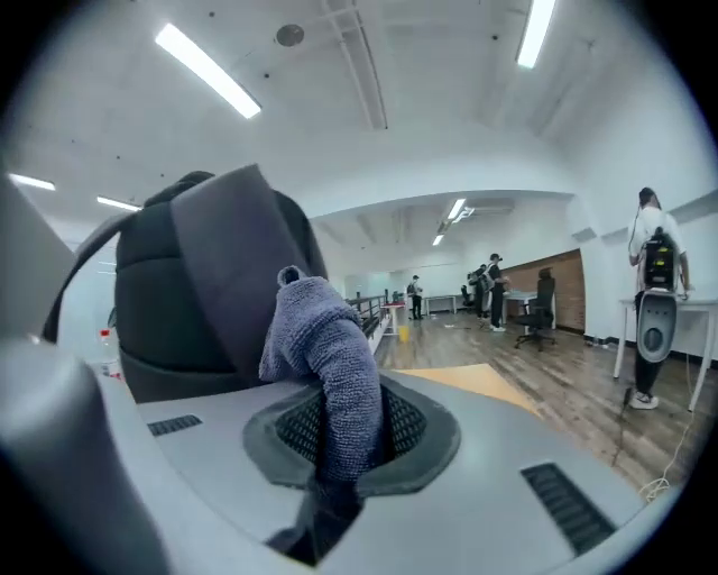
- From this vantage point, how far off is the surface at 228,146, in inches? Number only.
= 74.0
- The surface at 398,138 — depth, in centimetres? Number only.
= 189.1
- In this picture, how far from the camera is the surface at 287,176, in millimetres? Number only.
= 2339
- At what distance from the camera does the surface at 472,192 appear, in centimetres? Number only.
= 169.9
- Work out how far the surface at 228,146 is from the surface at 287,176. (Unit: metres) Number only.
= 1.184
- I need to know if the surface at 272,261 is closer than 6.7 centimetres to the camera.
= no
